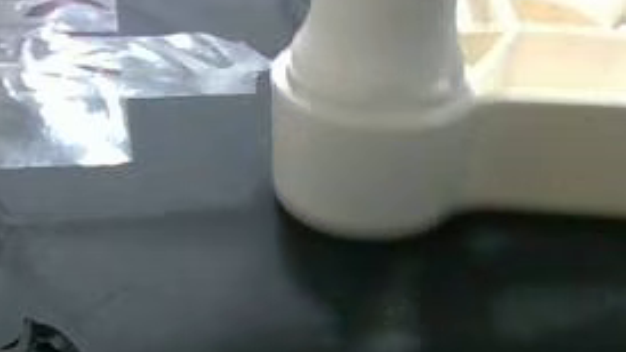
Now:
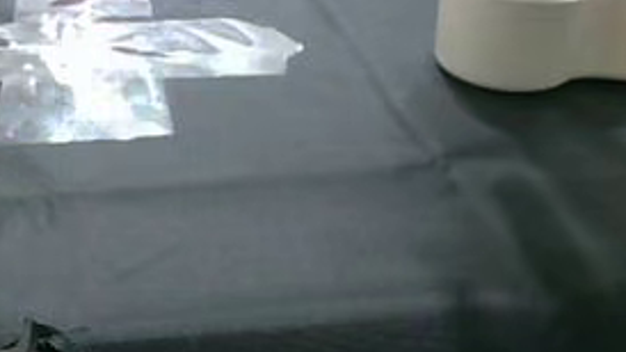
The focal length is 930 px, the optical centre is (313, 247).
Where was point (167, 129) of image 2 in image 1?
[129, 154]
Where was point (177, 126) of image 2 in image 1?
[138, 152]
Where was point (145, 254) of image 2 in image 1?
[97, 294]
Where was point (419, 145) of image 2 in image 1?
hidden
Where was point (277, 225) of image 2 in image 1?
[240, 259]
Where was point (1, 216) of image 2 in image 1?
out of view
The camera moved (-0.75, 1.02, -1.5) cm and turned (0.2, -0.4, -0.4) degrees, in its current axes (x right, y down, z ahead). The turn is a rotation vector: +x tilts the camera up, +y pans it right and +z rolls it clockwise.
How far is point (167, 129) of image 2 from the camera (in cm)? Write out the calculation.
Same point in image 1: (129, 154)
Lens distortion: small
With the camera's turn undone = (129, 154) rotated by (-0.2, 0.4, 0.4) degrees = (136, 156)
Parallax in x = 136 - 167 = -31 px
Pixels from centre = 136 - 313 = -177 px
Depth = (focal length * move right - pixels from centre * move ahead) / parallax = (930 * (-0.75) - (-177) * (-1.5)) / (-31) = (-697.5 - 265.5) / (-31) = -963 / (-31) = 31.1 cm
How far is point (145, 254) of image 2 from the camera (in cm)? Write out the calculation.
Same point in image 1: (97, 294)
Lens distortion: small
With the camera's turn undone = (97, 294) rotated by (-0.2, 0.4, 0.4) degrees = (103, 296)
Parallax in x = 103 - 145 = -42 px
Pixels from centre = 103 - 313 = -210 px
Depth = (focal length * move right - pixels from centre * move ahead) / parallax = (930 * (-0.75) - (-210) * (-1.5)) / (-42) = (-697.5 - 315) / (-42) = -1012.5 / (-42) = 24.1 cm
